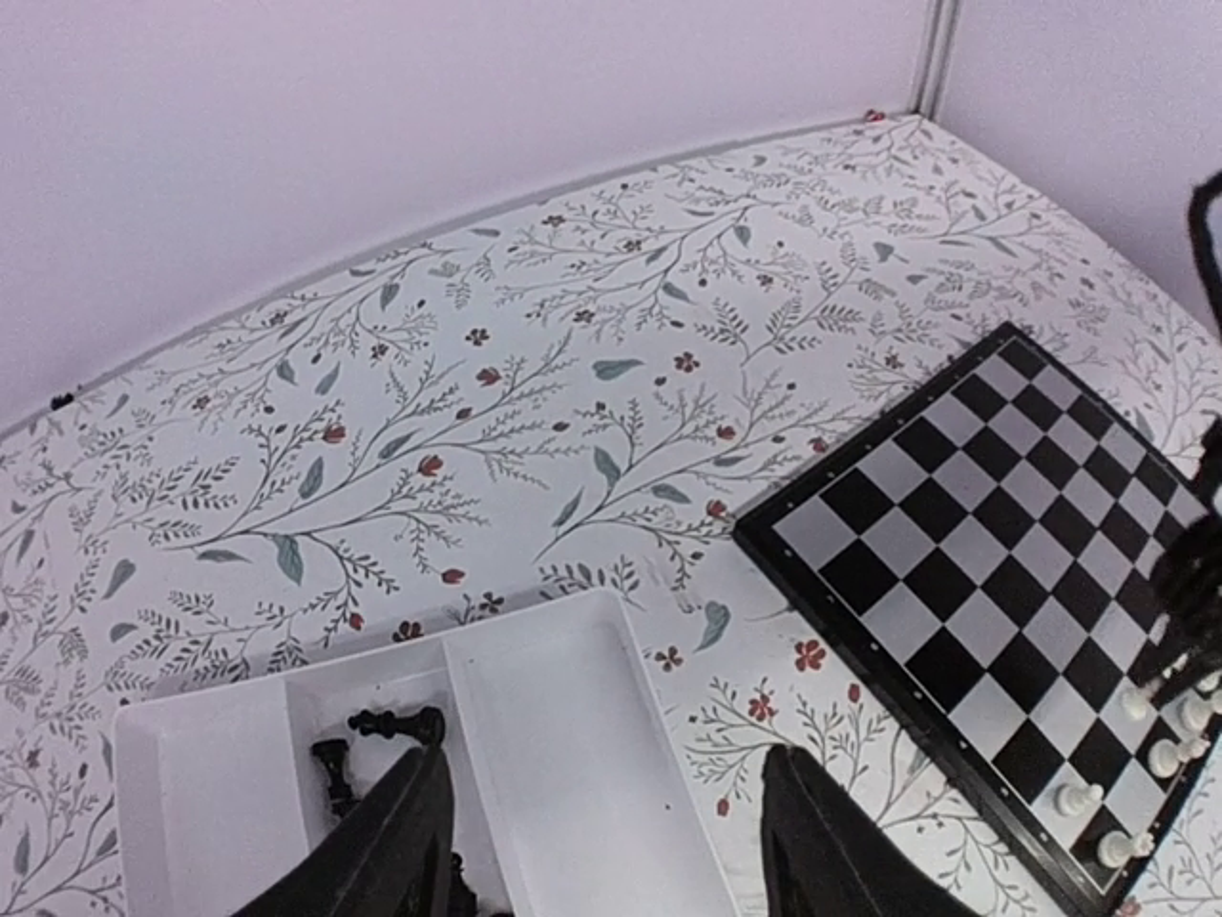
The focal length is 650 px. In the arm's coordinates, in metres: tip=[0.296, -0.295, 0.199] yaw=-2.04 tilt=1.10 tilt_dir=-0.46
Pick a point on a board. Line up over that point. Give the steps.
Board: pixel (969, 549)
Spot straight below the gripper: (614, 842)
Error right in the picture ≈ 0.188 m
Error up in the picture ≈ 0.128 m
Picture right, in the arm's axes = (cos(yaw), sin(yaw)) = (cos(-2.04), sin(-2.04)) = (-0.452, -0.892)
Picture up, in the arm's axes = (-sin(yaw), cos(yaw)) = (0.892, -0.452)
Move = error right × picture right + error up × picture up = 0.188 × (-0.452, -0.892) + 0.128 × (0.892, -0.452) = (0.029, -0.226) m
New position = tip + move = (0.296, -0.295) + (0.029, -0.226) = (0.325, -0.521) m
Length of the move = √(0.029² + (-0.226)²) = 0.228 m
Lined up already (within 0.02 m)? 0.228 ≥ 0.02, so no
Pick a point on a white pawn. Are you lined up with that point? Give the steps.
White pawn: pixel (1075, 801)
Spot straight below the gripper: (614, 842)
Error right in the picture ≈ 0.210 m
Error up in the picture ≈ -0.014 m (measured parallel to the ground, though from here the point appears above the landing spot)
Picture right, in the arm's axes = (cos(yaw), sin(yaw)) = (cos(-2.04), sin(-2.04)) = (-0.452, -0.892)
Picture up, in the arm's axes = (-sin(yaw), cos(yaw)) = (0.892, -0.452)
Move = error right × picture right + error up × picture up = 0.210 × (-0.452, -0.892) + (-0.014) × (0.892, -0.452) = (-0.107, -0.181) m
New position = tip + move = (0.296, -0.295) + (-0.107, -0.181) = (0.189, -0.476) m
Length of the move = √((-0.107)² + (-0.181)²) = 0.210 m
Lined up (within 0.02 m)? 0.210 ≥ 0.02, so no
